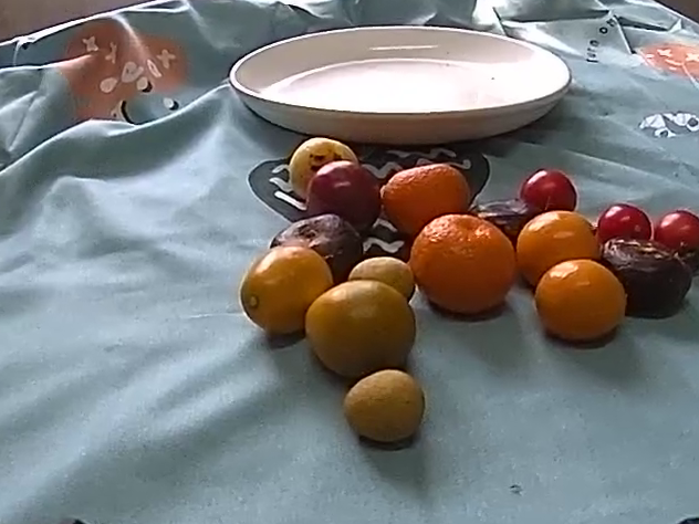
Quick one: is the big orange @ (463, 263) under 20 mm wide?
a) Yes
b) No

b

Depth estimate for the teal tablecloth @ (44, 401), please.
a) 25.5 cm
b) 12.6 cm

a

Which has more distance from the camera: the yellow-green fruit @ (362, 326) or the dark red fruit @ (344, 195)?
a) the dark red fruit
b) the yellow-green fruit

a

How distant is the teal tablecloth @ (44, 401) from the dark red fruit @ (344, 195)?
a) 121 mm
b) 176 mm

b

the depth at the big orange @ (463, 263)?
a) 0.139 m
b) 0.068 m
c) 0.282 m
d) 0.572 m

c

